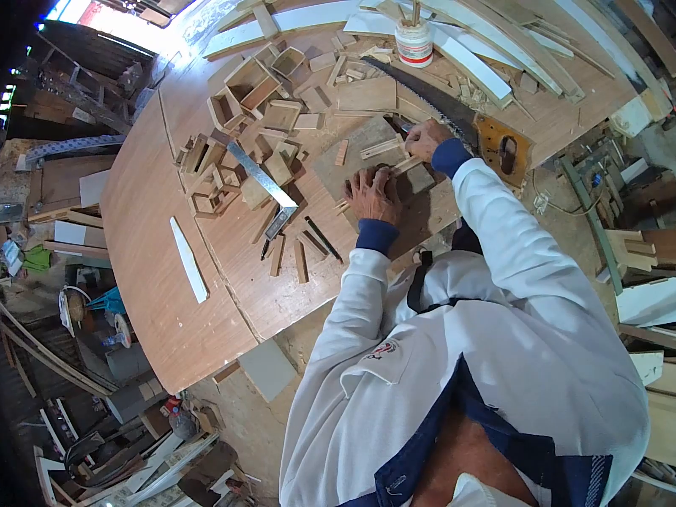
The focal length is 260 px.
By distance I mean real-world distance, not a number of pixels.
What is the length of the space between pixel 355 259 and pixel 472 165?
244mm

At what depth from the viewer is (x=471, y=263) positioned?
44.5 centimetres

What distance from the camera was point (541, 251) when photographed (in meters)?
0.25

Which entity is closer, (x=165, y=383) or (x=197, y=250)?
(x=197, y=250)

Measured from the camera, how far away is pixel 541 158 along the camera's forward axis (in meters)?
0.41

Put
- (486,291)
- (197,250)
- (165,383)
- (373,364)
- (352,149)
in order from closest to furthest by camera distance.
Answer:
(373,364) < (486,291) < (352,149) < (197,250) < (165,383)

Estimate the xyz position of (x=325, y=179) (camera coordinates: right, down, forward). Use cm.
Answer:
(-2.8, -15.4, 53.0)

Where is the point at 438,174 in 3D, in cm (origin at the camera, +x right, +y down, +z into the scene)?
(20.4, -16.5, 49.1)

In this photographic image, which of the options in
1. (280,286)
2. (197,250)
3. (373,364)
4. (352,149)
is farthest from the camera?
(197,250)

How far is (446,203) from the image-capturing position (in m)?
0.49

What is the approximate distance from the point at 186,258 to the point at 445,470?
2.776ft

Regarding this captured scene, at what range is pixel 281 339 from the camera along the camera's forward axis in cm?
154.1

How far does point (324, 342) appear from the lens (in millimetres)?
378

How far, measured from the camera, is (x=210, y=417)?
1856 mm

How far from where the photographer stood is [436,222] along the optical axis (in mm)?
499

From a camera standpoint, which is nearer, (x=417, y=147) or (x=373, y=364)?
(x=373, y=364)

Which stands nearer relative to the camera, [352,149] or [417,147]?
[417,147]

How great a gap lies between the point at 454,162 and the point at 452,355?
275mm

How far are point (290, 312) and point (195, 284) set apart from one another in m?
0.35

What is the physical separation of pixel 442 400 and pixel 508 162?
47.7 centimetres

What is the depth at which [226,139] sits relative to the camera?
65.6cm

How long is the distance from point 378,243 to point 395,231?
3.7cm

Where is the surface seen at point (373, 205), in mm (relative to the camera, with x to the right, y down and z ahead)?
(60, -82, 434)
